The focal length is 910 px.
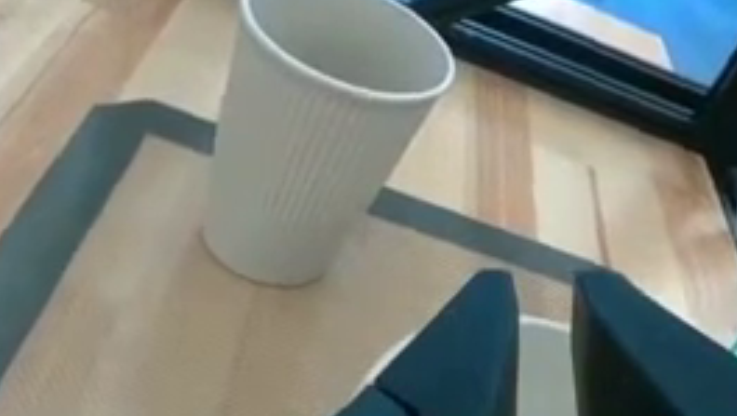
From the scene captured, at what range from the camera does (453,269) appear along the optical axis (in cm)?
44.3

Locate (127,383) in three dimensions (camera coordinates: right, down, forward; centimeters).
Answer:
(-8.3, 6.1, 33.1)

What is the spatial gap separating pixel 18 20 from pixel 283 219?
0.669 feet

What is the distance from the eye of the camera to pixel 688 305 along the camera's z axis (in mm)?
493

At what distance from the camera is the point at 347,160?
0.35 meters

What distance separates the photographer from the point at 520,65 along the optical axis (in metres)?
0.61

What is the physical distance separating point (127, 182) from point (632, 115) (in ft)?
1.21

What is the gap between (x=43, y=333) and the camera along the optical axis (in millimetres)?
336

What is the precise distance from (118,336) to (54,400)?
36 millimetres

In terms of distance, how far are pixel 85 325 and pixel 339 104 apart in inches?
4.86

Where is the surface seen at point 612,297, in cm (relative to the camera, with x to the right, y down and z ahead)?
(2.6, 0.9, 9.4)

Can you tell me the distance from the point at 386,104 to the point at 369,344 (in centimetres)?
11.2

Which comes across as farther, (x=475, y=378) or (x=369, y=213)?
(x=369, y=213)

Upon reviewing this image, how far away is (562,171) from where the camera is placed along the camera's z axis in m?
0.55

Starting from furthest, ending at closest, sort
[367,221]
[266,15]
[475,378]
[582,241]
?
[582,241] → [367,221] → [266,15] → [475,378]

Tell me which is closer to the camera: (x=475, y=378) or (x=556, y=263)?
(x=475, y=378)

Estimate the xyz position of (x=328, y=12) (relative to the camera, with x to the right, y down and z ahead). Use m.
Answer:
(-0.016, -0.081, 0.375)

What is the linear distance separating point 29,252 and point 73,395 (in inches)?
2.69

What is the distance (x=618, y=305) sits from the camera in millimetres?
92

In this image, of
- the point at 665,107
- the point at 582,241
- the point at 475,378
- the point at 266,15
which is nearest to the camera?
the point at 475,378

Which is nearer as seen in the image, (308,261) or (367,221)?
(308,261)

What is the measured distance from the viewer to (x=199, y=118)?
462 millimetres

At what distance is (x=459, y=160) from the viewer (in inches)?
20.39
